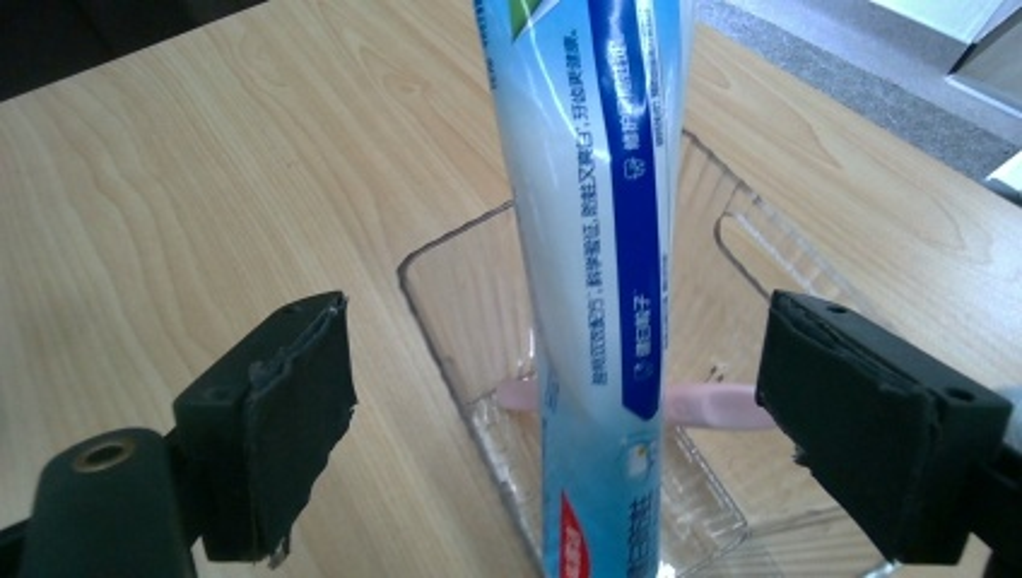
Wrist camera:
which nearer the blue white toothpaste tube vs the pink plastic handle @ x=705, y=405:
The blue white toothpaste tube
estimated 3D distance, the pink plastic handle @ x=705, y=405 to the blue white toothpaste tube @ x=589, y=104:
8.5 cm
